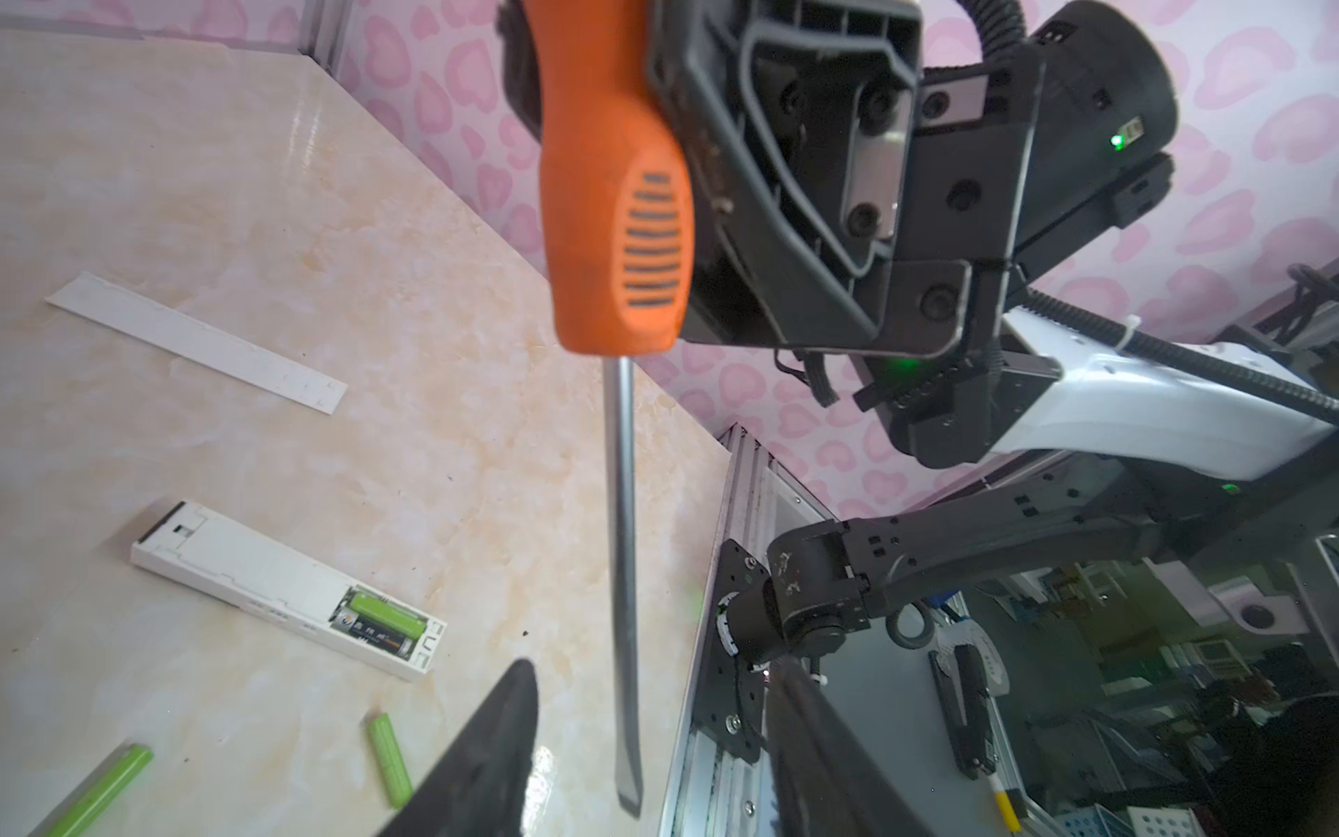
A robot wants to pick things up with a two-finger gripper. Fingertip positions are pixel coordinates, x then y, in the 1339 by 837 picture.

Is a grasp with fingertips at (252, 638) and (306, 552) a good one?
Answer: Yes

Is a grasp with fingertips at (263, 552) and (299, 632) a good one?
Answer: No

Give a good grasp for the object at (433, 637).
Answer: [[268, 648], [332, 560]]

